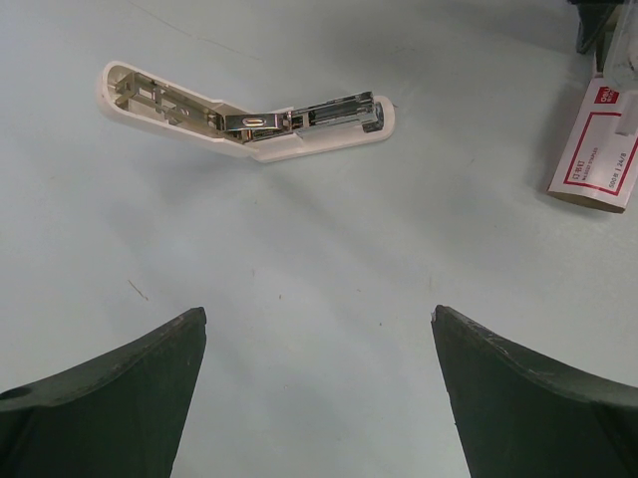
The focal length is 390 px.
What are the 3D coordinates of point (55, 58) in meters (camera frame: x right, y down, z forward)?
(-0.253, -0.174, 0.365)

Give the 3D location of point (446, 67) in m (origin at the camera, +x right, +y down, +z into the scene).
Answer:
(0.080, -0.113, 0.250)

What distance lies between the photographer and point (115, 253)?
32.3cm

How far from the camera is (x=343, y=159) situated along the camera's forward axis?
268mm

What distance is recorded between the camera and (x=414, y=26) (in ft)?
0.846

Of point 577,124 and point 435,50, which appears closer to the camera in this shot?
point 577,124

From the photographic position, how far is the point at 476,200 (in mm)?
240

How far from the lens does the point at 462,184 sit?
0.798 feet

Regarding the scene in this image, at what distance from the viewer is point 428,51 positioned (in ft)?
0.834

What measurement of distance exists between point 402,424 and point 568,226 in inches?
6.15

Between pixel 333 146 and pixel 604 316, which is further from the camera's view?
pixel 333 146

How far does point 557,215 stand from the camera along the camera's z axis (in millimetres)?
226

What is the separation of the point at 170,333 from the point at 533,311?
0.202 metres

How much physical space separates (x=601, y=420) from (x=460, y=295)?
0.184 metres

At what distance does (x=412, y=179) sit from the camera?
253 mm

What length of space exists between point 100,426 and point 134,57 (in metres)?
0.343

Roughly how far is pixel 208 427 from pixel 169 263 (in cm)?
12.7

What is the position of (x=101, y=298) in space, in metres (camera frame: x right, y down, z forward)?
(-0.186, 0.047, 0.324)

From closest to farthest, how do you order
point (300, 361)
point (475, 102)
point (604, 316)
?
point (604, 316), point (475, 102), point (300, 361)

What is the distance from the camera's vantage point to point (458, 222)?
0.243 metres

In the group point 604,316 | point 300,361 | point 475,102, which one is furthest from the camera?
point 300,361

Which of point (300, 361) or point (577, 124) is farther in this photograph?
point (300, 361)

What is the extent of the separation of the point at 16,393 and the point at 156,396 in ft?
0.106
